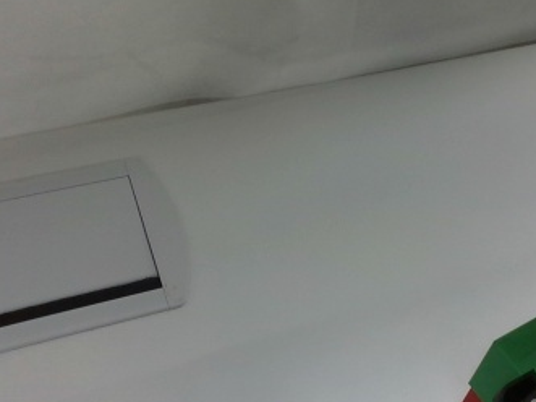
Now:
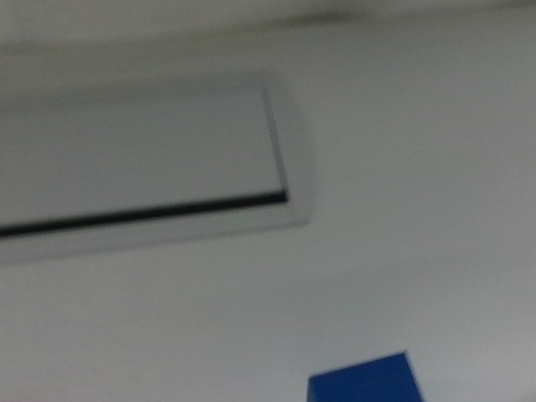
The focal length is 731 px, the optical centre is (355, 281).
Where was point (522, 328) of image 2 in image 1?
[394, 383]
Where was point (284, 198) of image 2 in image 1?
[159, 283]
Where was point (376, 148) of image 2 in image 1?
[243, 226]
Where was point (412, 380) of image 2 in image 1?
out of view
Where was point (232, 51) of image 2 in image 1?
[94, 144]
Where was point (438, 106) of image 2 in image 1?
[298, 180]
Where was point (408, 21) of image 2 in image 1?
[264, 104]
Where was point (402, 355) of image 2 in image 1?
out of view
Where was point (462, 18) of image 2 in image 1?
[314, 97]
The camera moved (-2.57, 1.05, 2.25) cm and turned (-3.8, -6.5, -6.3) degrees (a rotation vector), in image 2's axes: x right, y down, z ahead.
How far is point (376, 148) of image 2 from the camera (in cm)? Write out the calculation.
In image 1: (243, 226)
Lens distortion: small
With the camera's turn undone = (243, 226) rotated by (3.8, 6.5, 6.3) degrees = (335, 170)
Parallax in x = 335 - 376 = -41 px
Pixels from centre = 335 - 355 = -20 px
Depth = (focal length * move right - pixels from centre * move ahead) / parallax = (731 * (-2.57) - (-20) * 2.25) / (-41) = (-1878.67 - (-45)) / (-41) = -1833.67 / (-41) = 44.7 cm
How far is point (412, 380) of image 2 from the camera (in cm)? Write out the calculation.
In image 1: out of view, so can't triangulate
Depth ~ 33.7 cm
